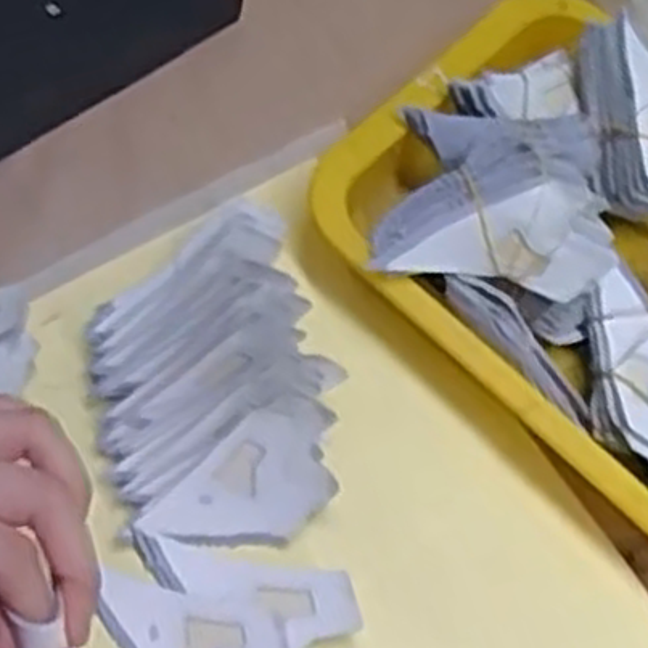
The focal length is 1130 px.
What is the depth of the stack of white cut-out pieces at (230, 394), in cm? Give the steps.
Edges: (232, 206), (232, 546)
True size ≈ 14.5 cm
Size in the image = 546 - 206 = 340 px
Depth = focal length * true size / size in the image = 1130 * 14.5 / 340 = 48.2 cm
